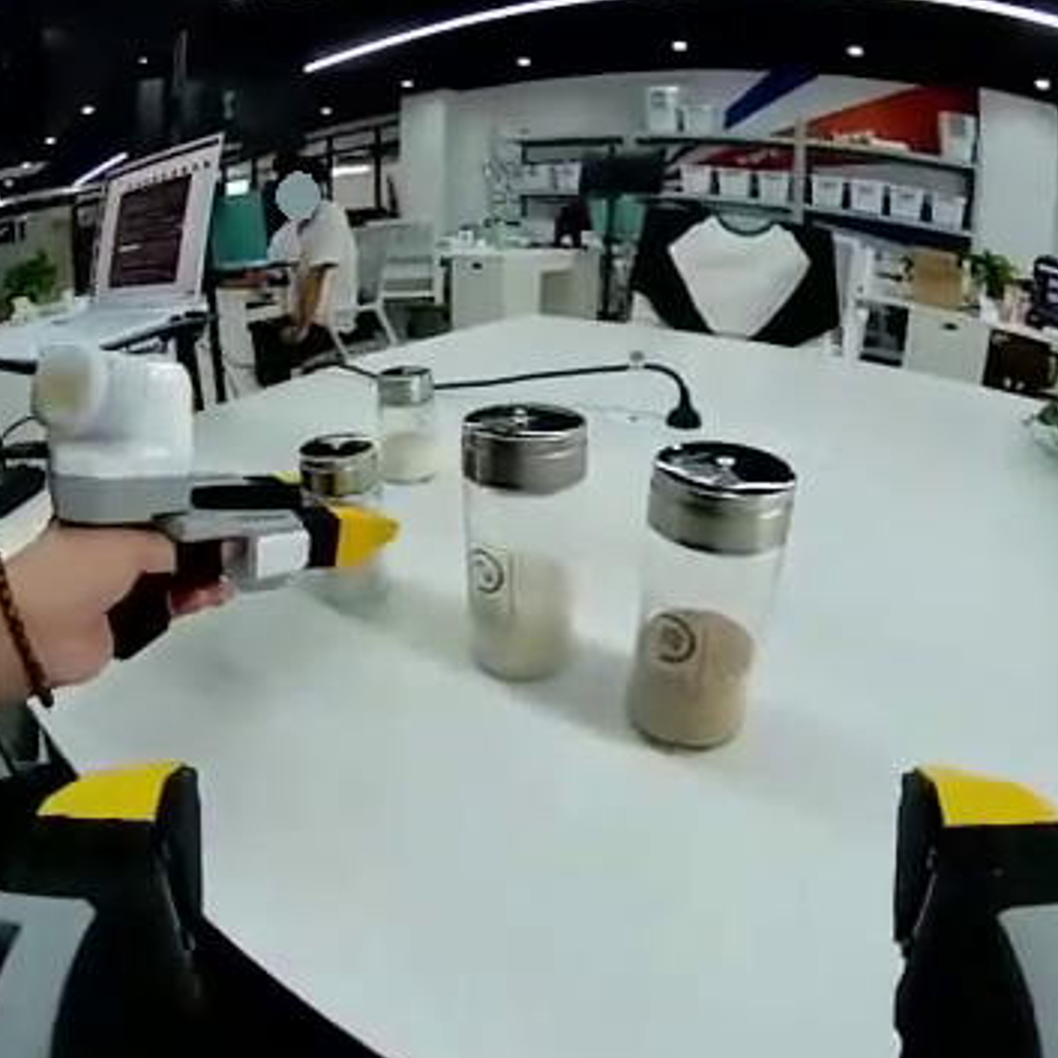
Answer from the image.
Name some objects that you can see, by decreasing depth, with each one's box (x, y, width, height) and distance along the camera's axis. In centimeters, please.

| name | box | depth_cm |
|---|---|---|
| white storage bin | [644, 87, 36, 48] | 463.0 |
| white storage bin | [929, 192, 39, 36] | 369.9 |
| white storage bin | [938, 111, 39, 51] | 346.8 |
| green potted plant | [962, 249, 57, 54] | 235.9 |
| green potted plant | [3, 255, 54, 51] | 211.7 |
| laptop | [48, 135, 177, 210] | 73.9 |
| glass jar with metal lid | [378, 366, 66, 120] | 49.0 |
| glass jar with metal lid | [300, 432, 87, 173] | 32.0 |
| glass jar with metal lid | [462, 405, 125, 275] | 25.1 |
| glass jar with metal lid | [626, 441, 171, 308] | 20.5 |

